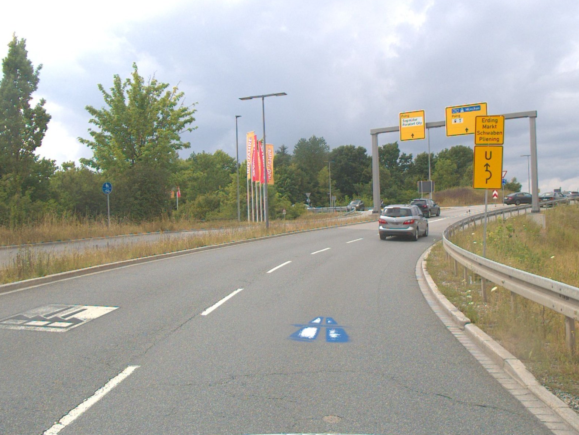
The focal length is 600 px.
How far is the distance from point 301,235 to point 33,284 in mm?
19063

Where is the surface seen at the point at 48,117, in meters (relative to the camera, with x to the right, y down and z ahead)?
(-9.83, -3.90, 24.28)

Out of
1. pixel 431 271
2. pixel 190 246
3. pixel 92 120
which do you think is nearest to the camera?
pixel 431 271

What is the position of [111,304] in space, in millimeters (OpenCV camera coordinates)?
(-2844, 1316, 9504)

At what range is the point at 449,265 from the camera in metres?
15.3

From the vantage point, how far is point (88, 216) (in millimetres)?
34574

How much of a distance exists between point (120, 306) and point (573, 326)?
21.4ft

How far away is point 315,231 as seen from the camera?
32.3 meters

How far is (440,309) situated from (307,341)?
342 cm

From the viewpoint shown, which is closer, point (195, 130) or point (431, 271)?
point (431, 271)

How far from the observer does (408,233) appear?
26693 millimetres

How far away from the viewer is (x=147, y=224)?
1296 inches

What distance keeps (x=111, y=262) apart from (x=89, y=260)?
0.71 meters

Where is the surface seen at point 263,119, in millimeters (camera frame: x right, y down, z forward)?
(-1344, -4770, 30578)

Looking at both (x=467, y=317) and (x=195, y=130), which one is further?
(x=195, y=130)

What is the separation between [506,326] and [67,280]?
8557 millimetres

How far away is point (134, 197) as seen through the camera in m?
37.1

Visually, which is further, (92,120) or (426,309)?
(92,120)

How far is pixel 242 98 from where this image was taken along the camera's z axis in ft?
102

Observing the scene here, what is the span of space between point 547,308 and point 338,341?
8.24ft

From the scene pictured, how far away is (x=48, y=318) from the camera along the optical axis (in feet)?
27.2

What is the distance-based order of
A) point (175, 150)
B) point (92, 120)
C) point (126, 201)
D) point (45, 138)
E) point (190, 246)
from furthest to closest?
point (175, 150), point (92, 120), point (126, 201), point (45, 138), point (190, 246)

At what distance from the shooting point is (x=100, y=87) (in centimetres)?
4031
